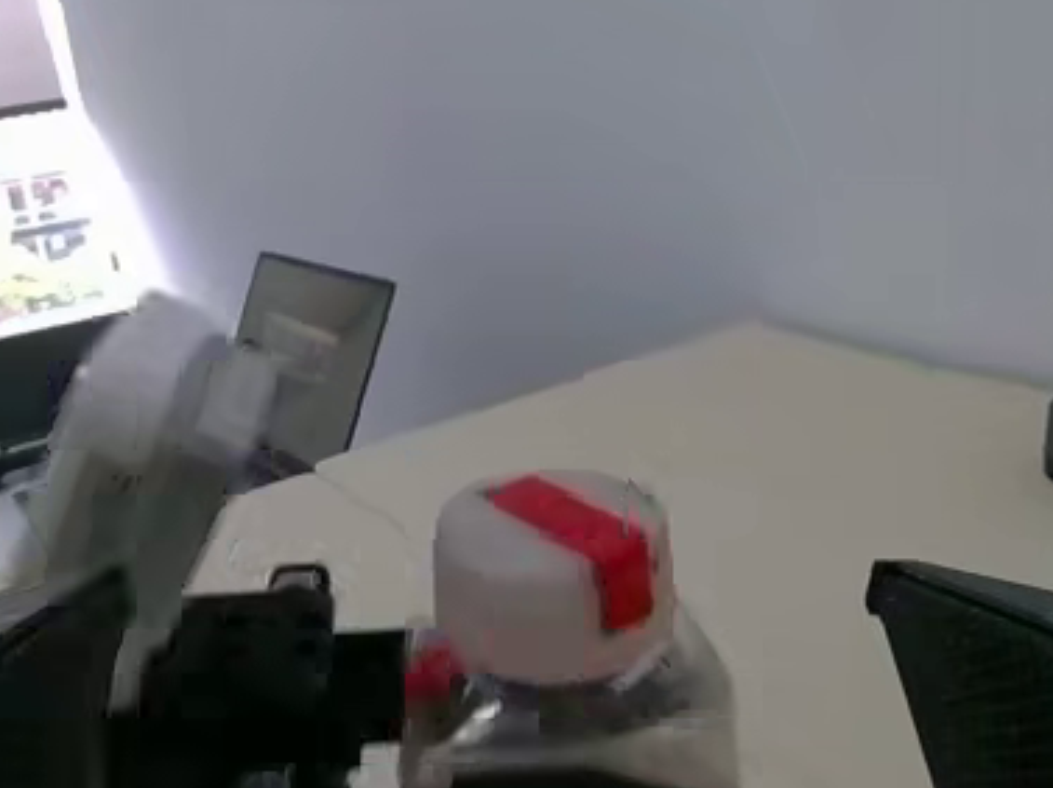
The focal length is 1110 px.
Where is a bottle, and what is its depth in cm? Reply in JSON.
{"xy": [643, 702], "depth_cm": 17.0}
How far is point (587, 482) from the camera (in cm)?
17.6
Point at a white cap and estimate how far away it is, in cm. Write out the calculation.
Location: (557, 557)
Edges: (437, 584), (672, 571)
Apparent size = √((672 - 437)² + (584 - 571)²) = 235 px
Real size ≈ 3.6 cm
Depth = focal length · real size / apparent size = 1110 · 3.6 / 235 = 17.0 cm
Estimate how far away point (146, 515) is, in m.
0.153
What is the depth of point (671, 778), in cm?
17.2
